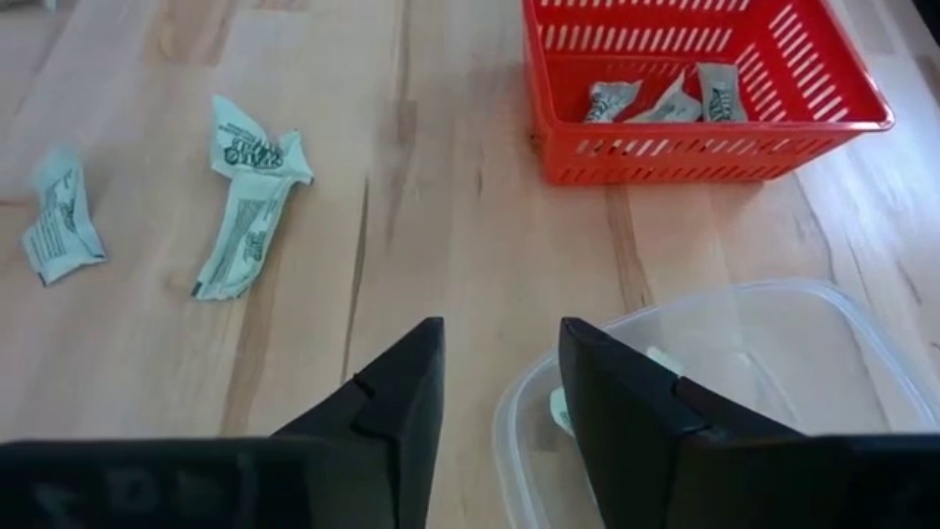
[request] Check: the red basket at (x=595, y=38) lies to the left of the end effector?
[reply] no
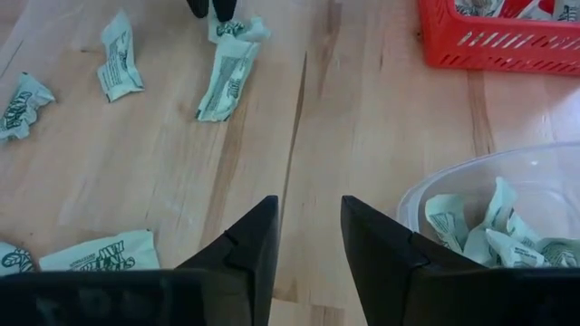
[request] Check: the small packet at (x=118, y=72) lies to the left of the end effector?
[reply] yes
